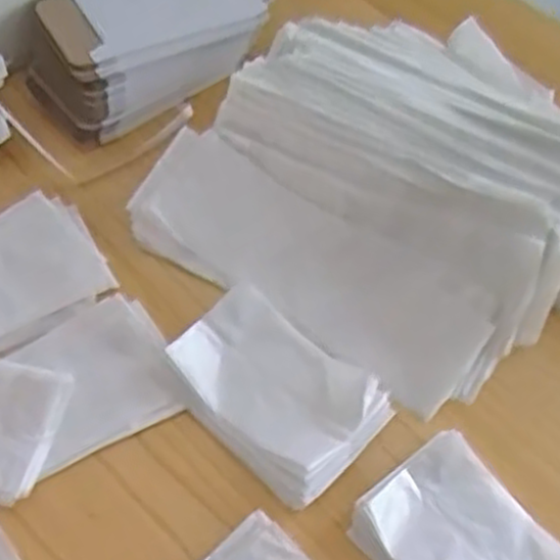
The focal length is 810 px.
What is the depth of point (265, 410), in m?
0.50
